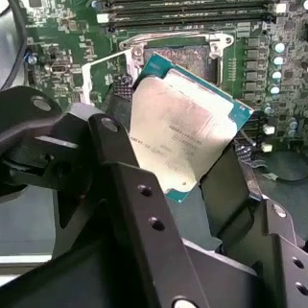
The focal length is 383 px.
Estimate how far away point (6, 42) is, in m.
0.362
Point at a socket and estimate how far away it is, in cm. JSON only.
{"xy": [177, 46], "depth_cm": 34.5}
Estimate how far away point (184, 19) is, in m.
0.331
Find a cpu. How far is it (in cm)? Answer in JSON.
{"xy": [180, 136], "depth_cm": 14.7}
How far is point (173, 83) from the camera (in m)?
0.137
